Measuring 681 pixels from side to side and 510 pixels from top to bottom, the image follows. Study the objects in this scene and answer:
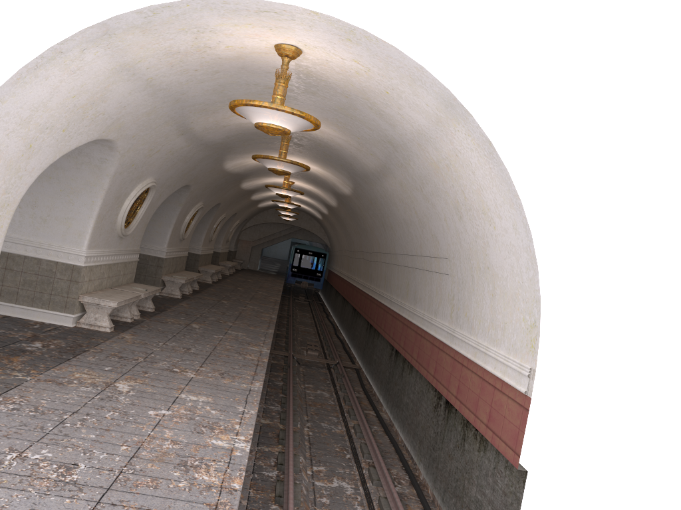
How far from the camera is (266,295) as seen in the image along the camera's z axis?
20848 mm

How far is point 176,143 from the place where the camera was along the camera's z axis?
33.2 feet

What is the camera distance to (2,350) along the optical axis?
717cm

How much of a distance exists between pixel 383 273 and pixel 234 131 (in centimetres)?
558

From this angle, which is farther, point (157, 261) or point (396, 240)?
point (157, 261)

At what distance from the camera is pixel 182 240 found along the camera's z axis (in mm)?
17216

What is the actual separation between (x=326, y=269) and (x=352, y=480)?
95.5 ft

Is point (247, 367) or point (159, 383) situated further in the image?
point (247, 367)

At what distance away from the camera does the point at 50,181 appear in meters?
9.06

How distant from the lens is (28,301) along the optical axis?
9.24 m

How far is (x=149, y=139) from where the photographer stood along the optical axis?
8.98m

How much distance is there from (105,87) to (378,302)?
9.78m

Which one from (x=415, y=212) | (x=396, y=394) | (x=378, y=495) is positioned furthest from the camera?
(x=396, y=394)

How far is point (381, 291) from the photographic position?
1466 centimetres

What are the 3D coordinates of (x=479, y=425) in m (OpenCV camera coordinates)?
(1.55, 1.91, 6.59)

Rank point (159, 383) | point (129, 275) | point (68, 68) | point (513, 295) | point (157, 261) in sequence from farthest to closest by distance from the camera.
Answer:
point (157, 261), point (129, 275), point (159, 383), point (513, 295), point (68, 68)

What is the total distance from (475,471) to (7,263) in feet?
24.8

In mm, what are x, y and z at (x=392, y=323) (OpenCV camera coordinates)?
(1117, 1458, 12617)

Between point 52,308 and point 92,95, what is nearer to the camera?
point 92,95

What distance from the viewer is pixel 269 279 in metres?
30.3

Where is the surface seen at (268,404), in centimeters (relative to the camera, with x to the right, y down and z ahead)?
(-132, 275, 1080)

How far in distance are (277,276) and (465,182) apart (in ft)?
91.6

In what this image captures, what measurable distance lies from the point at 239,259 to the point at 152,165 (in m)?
25.3
